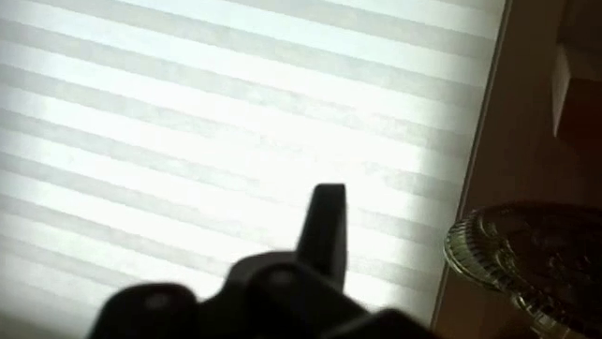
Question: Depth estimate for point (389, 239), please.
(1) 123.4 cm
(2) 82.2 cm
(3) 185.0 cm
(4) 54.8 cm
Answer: 2

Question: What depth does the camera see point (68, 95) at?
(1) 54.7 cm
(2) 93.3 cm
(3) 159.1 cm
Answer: 2

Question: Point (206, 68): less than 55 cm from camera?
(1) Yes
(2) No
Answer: 2

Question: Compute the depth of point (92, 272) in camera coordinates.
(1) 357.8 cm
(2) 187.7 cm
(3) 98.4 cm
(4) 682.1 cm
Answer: 3

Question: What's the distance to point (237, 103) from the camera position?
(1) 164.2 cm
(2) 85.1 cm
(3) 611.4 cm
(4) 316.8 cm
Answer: 2

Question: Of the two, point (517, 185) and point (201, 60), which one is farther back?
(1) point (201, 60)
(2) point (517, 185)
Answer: 1

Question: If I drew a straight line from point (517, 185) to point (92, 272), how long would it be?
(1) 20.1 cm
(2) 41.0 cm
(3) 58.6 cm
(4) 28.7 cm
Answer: 3

